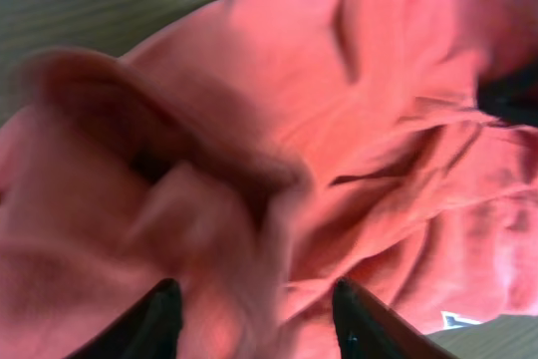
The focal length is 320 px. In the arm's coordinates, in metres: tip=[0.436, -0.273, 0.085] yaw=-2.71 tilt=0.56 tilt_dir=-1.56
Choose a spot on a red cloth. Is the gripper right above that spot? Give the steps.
Red cloth: pixel (346, 175)
Where the gripper would land: (220, 252)
Error right in the picture ≈ 0.077 m
Error up in the picture ≈ 0.043 m
Picture right, in the arm's axes = (cos(yaw), sin(yaw)) = (cos(-2.71), sin(-2.71)) = (-0.908, -0.418)
Picture up, in the arm's axes = (-sin(yaw), cos(yaw)) = (0.418, -0.908)
Move = error right × picture right + error up × picture up = 0.077 × (-0.908, -0.418) + 0.043 × (0.418, -0.908) = (-0.052, -0.071) m
New position = tip + move = (0.436, -0.273) + (-0.052, -0.071) = (0.384, -0.344) m
Length of the move = √((-0.052)² + (-0.071)²) = 0.088 m
Lined up (within 0.02 m)? 0.088 ≥ 0.02, so no
